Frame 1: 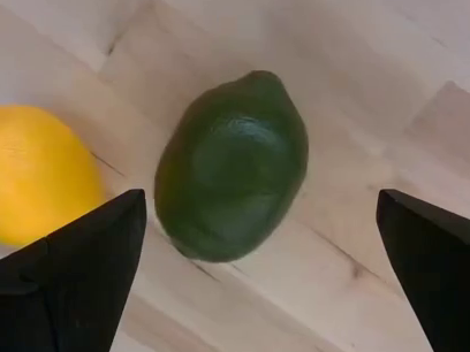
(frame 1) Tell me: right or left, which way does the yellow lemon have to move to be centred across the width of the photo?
right

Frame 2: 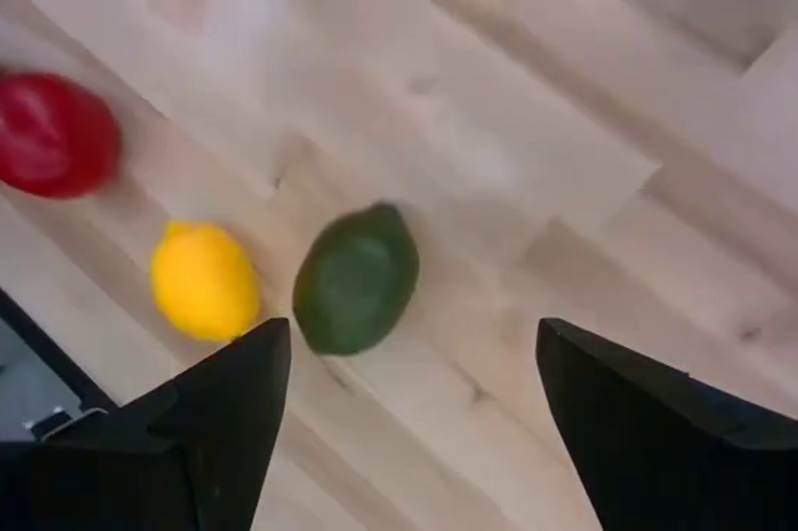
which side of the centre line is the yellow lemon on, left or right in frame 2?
left

